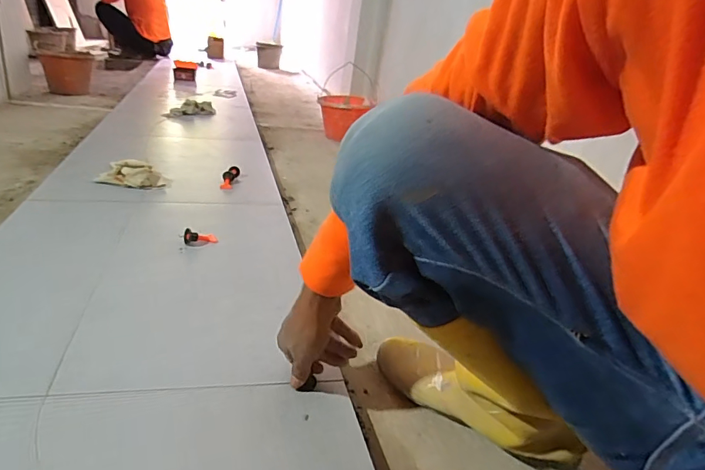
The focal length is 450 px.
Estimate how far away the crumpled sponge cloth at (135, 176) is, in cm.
119.6
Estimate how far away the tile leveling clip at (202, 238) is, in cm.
92.6
